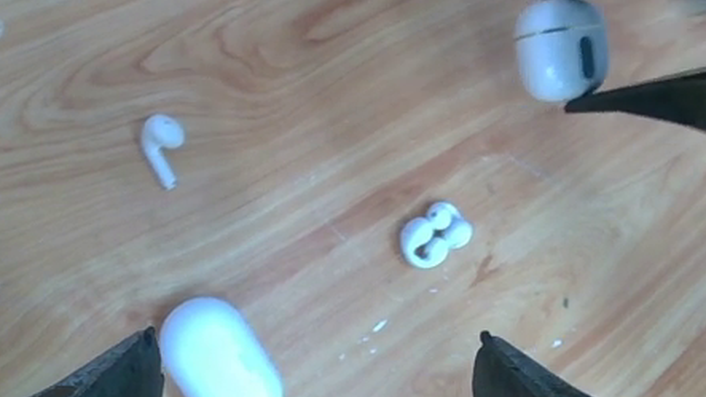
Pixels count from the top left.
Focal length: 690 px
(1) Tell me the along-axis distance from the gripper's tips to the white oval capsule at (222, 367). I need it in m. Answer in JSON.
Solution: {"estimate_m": 0.070}
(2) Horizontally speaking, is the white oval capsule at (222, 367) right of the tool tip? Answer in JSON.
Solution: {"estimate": false}
